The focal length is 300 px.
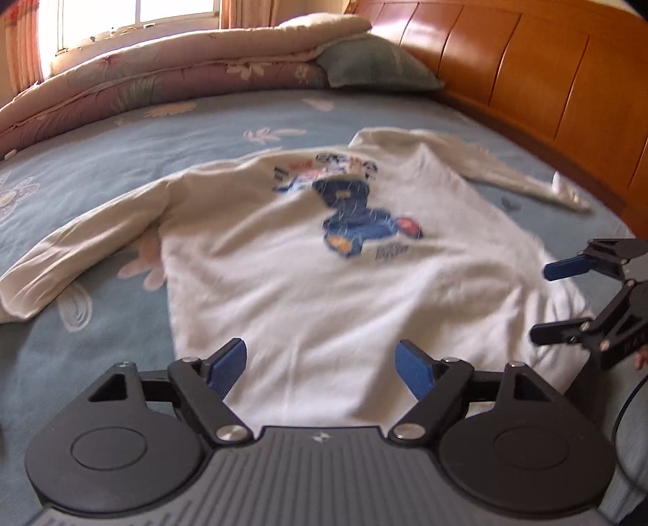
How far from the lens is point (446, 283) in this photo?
23.6 centimetres

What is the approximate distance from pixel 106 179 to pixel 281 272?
1.125ft

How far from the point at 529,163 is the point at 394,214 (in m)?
0.546

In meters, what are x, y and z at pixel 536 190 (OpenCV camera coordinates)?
(0.391, -0.149, 0.428)

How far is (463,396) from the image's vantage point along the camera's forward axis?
74 mm

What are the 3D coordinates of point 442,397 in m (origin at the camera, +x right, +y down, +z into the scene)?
(0.033, 0.033, 0.071)

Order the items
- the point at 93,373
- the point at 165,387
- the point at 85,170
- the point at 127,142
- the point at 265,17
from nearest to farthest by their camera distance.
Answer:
the point at 165,387
the point at 93,373
the point at 85,170
the point at 127,142
the point at 265,17

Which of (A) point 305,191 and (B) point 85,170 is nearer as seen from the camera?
(A) point 305,191

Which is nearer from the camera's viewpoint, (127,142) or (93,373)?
(93,373)

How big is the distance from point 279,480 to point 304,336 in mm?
146

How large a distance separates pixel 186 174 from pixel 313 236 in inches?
5.95

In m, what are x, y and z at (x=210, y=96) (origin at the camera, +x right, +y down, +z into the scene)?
(-0.338, -0.540, 0.761)

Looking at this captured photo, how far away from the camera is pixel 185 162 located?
0.396m

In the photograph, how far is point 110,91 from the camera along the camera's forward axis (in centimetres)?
60.8

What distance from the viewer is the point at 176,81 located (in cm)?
68.8

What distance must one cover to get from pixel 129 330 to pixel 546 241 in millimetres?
486

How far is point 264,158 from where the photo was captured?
0.317m

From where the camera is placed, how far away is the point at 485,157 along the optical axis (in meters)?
0.487

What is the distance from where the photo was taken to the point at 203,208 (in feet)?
0.954

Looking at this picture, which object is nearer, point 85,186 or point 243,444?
point 243,444

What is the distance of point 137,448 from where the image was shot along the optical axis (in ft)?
0.162

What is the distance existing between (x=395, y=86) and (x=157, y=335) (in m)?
1.013

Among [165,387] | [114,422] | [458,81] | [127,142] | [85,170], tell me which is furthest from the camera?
[458,81]
